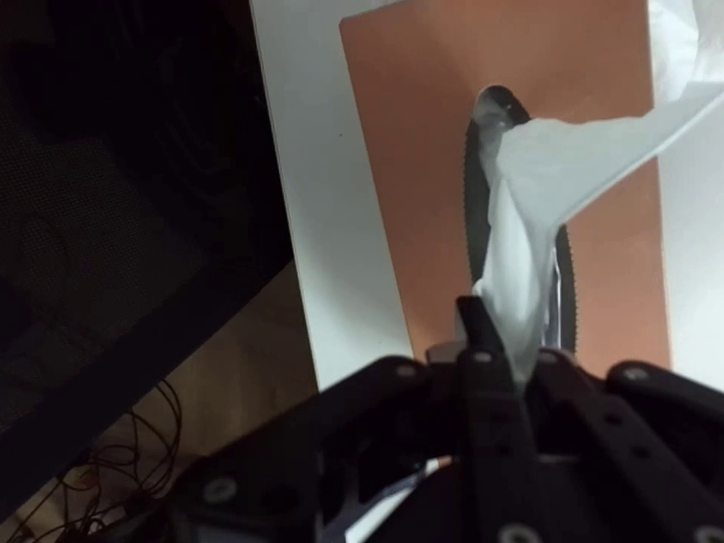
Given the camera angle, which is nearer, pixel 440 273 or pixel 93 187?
pixel 440 273

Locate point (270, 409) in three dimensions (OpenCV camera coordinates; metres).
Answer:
(-0.240, 0.363, 1.469)

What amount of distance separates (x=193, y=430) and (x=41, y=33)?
132.0 centimetres

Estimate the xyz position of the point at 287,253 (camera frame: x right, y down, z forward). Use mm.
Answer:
(-68, -17, 513)

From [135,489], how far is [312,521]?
6.084ft

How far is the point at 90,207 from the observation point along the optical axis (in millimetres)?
446

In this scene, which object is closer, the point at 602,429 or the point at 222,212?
the point at 602,429

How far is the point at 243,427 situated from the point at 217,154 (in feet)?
3.740

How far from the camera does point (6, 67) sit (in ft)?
1.382

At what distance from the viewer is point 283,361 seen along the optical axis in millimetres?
1405

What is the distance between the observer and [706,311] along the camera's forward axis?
1.106 feet

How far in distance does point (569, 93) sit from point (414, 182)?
0.230ft

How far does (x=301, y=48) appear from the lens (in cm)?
35.8

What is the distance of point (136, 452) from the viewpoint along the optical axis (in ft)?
5.395

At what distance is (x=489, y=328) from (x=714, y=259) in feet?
0.836

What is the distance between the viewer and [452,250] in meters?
0.242

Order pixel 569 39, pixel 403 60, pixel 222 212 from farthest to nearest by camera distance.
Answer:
1. pixel 222 212
2. pixel 403 60
3. pixel 569 39

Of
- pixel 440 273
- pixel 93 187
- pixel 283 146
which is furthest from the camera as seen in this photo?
pixel 93 187

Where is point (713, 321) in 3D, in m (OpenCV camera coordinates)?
(0.220, 0.031, 0.338)

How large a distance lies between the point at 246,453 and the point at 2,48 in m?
0.451

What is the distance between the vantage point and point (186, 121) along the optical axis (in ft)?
1.696

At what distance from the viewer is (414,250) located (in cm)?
24.8

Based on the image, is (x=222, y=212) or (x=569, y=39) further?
(x=222, y=212)
